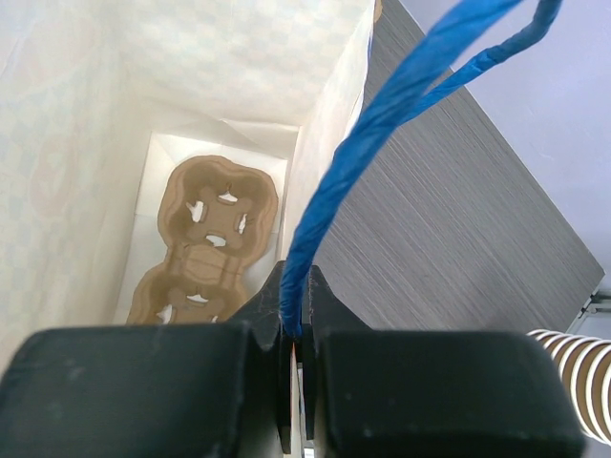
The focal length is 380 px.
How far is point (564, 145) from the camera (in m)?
0.49
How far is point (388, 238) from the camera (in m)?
0.47
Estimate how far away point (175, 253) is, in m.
0.33
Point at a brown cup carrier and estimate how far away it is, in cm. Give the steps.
Location: (220, 204)
Edges: (161, 236), (252, 263)
Apparent size = √((252 - 161)² + (263 - 236)²) = 95 px
Real size ≈ 8.3 cm
Distance from the camera = focal length · real size / apparent size = 380 · 8.3 / 95 = 33.2 cm
